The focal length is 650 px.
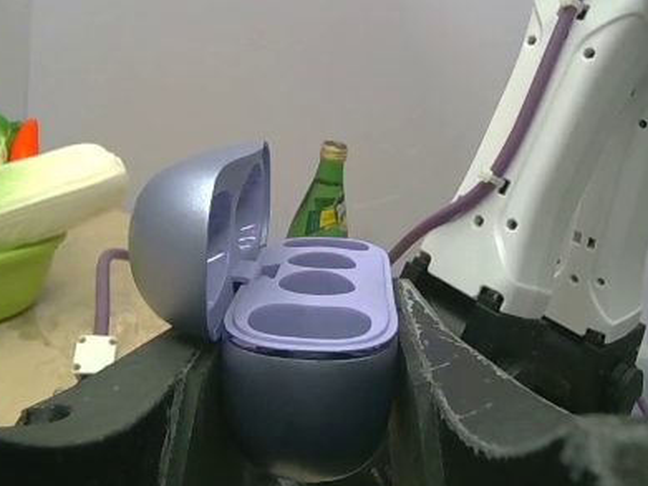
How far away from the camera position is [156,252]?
0.342ft

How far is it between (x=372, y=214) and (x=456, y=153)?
13.4 centimetres

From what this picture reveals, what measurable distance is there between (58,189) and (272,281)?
487mm

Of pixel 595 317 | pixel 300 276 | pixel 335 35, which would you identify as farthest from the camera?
pixel 335 35

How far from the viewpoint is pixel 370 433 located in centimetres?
11.0

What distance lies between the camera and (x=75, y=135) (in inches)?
36.76

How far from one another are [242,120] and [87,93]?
243mm

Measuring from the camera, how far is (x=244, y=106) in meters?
0.831

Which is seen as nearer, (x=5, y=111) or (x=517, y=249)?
(x=517, y=249)

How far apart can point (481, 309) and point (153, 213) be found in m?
0.247

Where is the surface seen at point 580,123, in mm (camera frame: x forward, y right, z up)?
(316, 130, 60)

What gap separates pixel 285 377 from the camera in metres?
0.104

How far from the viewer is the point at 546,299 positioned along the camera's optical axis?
341 millimetres

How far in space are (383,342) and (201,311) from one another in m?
0.030

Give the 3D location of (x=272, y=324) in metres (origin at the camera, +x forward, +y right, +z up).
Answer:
(0.115, -0.009, -0.014)

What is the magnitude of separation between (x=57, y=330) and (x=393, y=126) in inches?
16.88

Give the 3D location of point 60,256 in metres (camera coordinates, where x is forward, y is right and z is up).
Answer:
(0.736, -0.293, -0.014)

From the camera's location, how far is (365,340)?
10.7 centimetres

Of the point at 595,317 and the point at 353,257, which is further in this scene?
the point at 595,317

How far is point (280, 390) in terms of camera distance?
10.4 cm

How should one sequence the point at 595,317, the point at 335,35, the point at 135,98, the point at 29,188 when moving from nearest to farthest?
the point at 595,317 → the point at 29,188 → the point at 335,35 → the point at 135,98

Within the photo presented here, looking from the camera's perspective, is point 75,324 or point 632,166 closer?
point 632,166

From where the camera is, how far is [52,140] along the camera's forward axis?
3.117 feet
